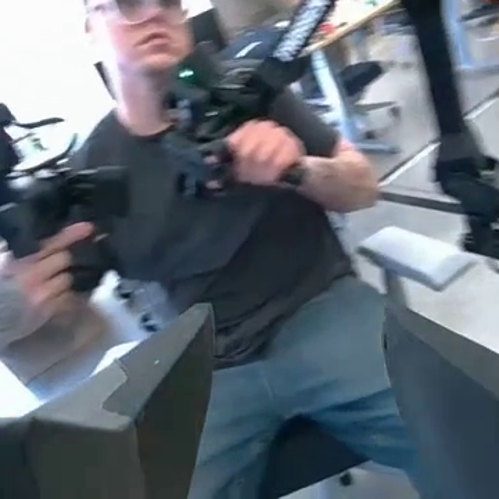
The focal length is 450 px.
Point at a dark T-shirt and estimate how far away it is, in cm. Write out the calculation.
Pixel: (239, 250)
Edge pixels: (97, 128), (295, 309)
Size in the image = √((295 − 97)² + (309 − 128)²) = 268 px
True size ≈ 46.8 cm
Depth = focal length × true size / size in the image = 450 × 46.8 / 268 = 78.6 cm
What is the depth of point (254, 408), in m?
0.714
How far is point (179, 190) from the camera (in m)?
0.752
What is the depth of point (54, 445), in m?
0.037
